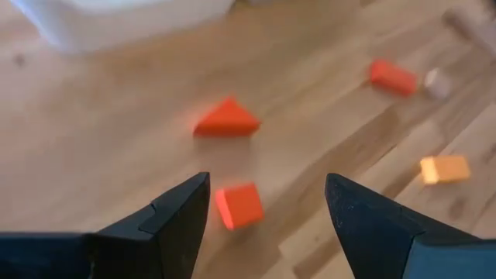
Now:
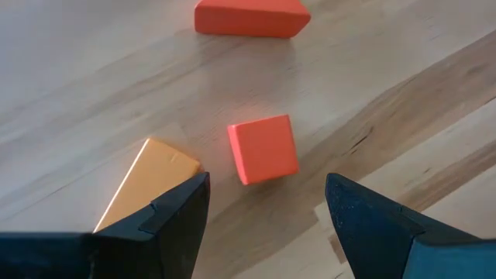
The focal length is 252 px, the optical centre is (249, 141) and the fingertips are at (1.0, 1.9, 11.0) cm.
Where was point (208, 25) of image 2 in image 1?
[203, 132]
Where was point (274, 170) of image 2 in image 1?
[249, 217]
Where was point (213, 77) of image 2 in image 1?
[206, 162]
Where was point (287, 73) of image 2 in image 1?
[250, 156]
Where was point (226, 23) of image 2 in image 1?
[213, 131]
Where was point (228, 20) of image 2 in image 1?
[215, 130]
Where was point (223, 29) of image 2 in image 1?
[211, 134]
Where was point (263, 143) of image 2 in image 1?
[241, 199]
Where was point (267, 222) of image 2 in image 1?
[246, 262]
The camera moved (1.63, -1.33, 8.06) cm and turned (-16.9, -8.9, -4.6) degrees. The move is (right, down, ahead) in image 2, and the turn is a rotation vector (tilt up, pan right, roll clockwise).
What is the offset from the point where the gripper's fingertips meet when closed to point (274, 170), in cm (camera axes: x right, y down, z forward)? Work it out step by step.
In image 1: (249, 217)
Lens distortion: small
With the camera's turn undone = (249, 217) rotated by (16.9, 8.9, 4.6) degrees = (285, 142)
Parallax in y = 142 − 170 = -28 px
Pixels from centre = 142 − 141 = 1 px
Depth = (focal length × move down − pixels from centre × move ahead) ÷ parallax = (252 × (-1.33) − 1 × 8.06) ÷ (-28) = (-335.16 − 8.06) ÷ (-28) = -343.22 ÷ (-28) = 12.3 cm
Right of the camera = (x − centre x) × depth ÷ focal length = (274 − 249) × 12.3 ÷ 252 = 1.2 cm
Down from the camera = (y − centre y) × depth ÷ focal length = (170 − 141) × 12.3 ÷ 252 = 1.4 cm
From the fingertips = (right, down, depth) − fingertips = (1.2, 1.4, 12.3) − (1.0, 1.9, 11.0) = (0.2, -0.5, 1.3) cm
Is that point where the fingertips would close? maybe
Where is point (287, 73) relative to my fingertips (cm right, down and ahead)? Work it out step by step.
In image 1: (250, 156)
Lens distortion: small
With the camera's turn undone = (250, 156) rotated by (16.9, 8.9, 4.6) degrees = (292, 82)
Parallax in y = 82 − 73 = 9 px, too small to triangulate
Estimated depth ≈ 15.2 cm
Right of the camera = (x − centre x) × depth ÷ focal length = (287 − 249) × 15.2 ÷ 252 = 2.3 cm
Down from the camera = (y − centre y) × depth ÷ focal length = (73 − 141) × 15.2 ÷ 252 = -4.1 cm
From the fingertips = (right, down, depth) − fingertips = (2.3, -4.1, 15.2) − (1.0, 1.9, 11.0) = (1.3, -6.0, 4.2) cm
Is that point where the fingertips would close? no
